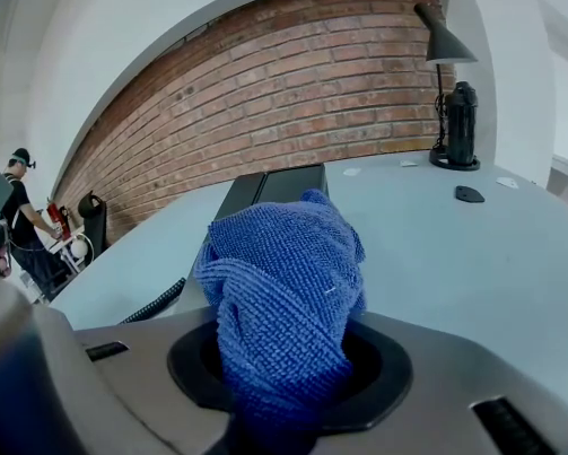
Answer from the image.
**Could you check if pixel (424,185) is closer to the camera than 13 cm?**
no

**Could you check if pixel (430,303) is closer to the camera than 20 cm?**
yes

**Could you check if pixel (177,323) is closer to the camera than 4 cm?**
no

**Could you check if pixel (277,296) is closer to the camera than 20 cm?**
yes

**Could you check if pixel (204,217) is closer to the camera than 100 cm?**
yes

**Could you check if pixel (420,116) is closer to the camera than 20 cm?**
no

